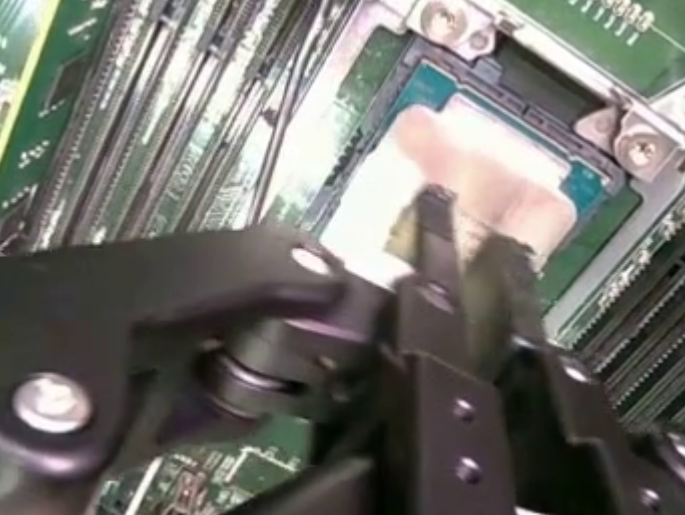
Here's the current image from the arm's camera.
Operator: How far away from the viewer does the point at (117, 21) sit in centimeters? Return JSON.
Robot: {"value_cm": 15.6}
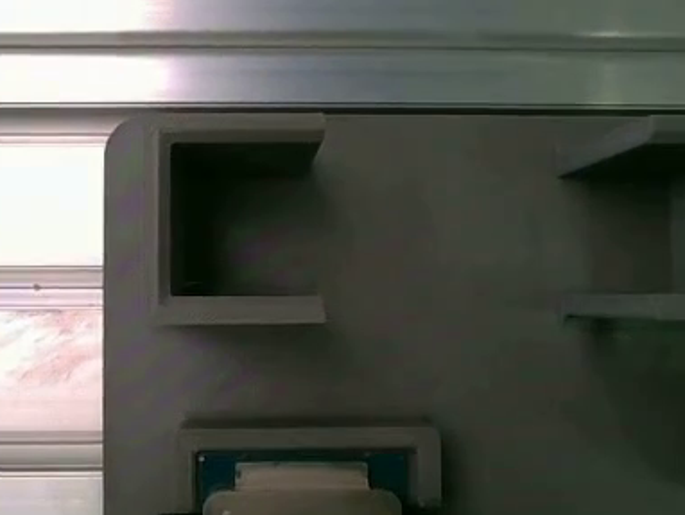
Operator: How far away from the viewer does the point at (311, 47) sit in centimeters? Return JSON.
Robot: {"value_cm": 17.7}
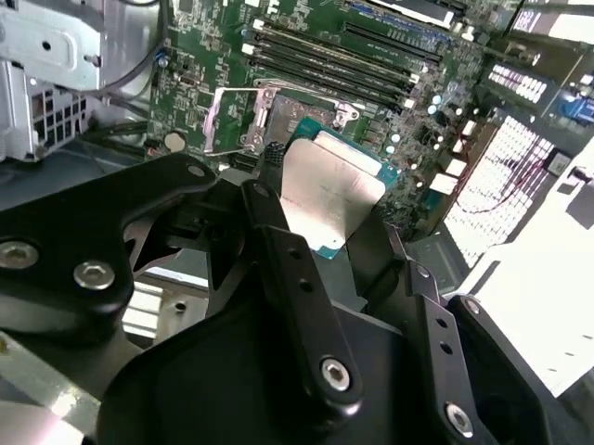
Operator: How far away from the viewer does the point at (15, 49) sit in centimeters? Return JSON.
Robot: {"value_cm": 25.4}
